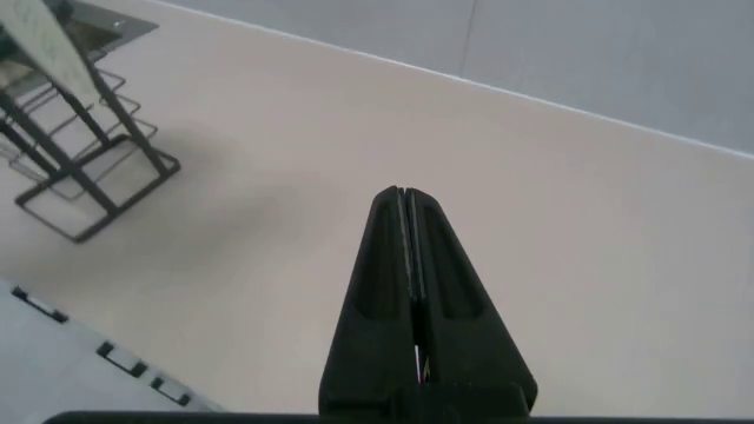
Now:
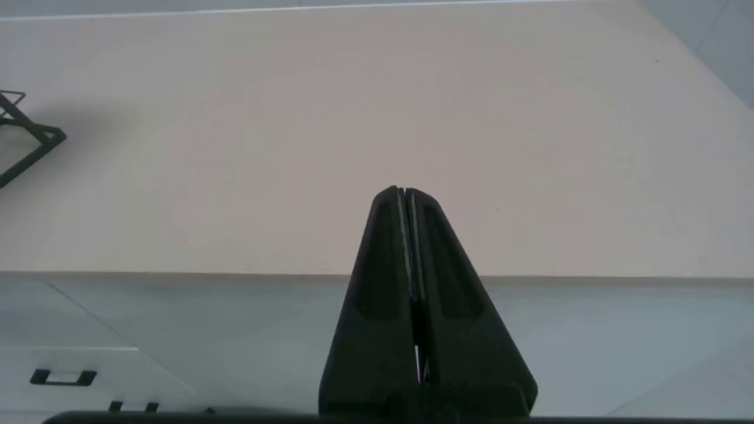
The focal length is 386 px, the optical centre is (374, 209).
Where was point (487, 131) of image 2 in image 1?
[616, 371]
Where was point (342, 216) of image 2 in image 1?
hidden
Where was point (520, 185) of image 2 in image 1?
out of view
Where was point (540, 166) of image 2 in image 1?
out of view
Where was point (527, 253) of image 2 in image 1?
out of view
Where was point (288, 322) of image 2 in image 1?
out of view
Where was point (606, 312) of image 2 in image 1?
out of view
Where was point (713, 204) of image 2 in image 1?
out of view
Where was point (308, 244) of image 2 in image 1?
out of view
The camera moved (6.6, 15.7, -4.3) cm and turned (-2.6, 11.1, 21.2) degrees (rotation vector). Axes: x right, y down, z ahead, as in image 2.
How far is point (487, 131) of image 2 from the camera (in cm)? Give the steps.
Match in image 1: (616, 371)
Lens distortion: small
With the camera's turn undone = (616, 371) rotated by (2.6, -11.1, -21.2) degrees = (554, 262)
Shift in y = 262 - 131 = 131 px
Pixels from centre = 262 - 209 = 53 px
Depth = (focal length * move down - pixels from centre * move ahead) / shift = (386 * 15.7 - 53 * (-4.3)) / 131 = (6060.2 - (-227.9)) / 131 = 6288.1 / 131 = 48.0 cm
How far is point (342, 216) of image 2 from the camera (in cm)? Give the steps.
Match in image 1: hidden, so can't triangulate
Depth by eye ≈ 39.5 cm
